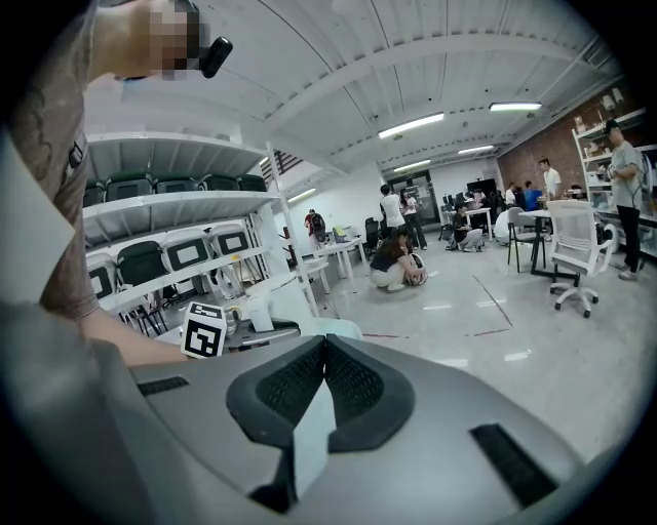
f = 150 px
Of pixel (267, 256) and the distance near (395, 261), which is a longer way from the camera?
the distance near (395, 261)
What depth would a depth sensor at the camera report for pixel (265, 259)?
approximately 1.71 m
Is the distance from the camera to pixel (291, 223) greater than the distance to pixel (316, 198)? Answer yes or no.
no
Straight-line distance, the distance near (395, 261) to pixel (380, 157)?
approximately 4.00 m
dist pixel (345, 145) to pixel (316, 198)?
approximately 2.11 m
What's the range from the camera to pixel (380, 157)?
approximately 4.25 m
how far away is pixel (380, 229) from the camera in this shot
approximately 4.18 m
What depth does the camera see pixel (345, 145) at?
approximately 3.25 m
